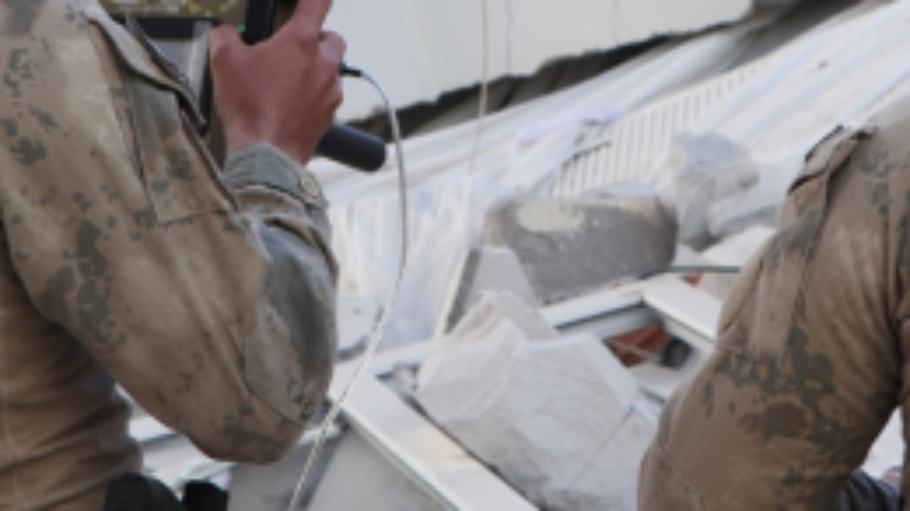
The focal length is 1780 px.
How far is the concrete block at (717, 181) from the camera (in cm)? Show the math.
Edge pixels: (703, 132), (703, 249)
True size: about 27.8 cm
Size in the image = 249 - 132 = 117 px
Distance = focal length * true size / size in the image = 1780 * 27.8 / 117 = 422.9 cm
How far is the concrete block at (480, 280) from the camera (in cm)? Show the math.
Edge pixels: (440, 325), (538, 301)
True size: about 21.5 cm
Size in the image = sqrt((538 - 440)^2 + (325 - 301)^2) = 101 px
Distance = focal length * true size / size in the image = 1780 * 21.5 / 101 = 378.9 cm
